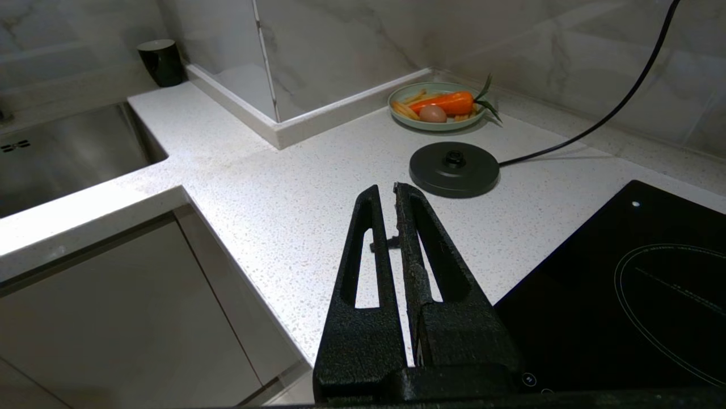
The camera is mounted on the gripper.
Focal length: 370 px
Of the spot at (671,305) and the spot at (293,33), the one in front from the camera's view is the spot at (671,305).
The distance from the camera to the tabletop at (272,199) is 56.5 cm.
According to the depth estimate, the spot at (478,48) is 74.1 cm from the camera.
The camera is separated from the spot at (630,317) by 37.4 cm.
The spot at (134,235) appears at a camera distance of 61.5 cm.
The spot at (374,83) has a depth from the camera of 76.8 cm.
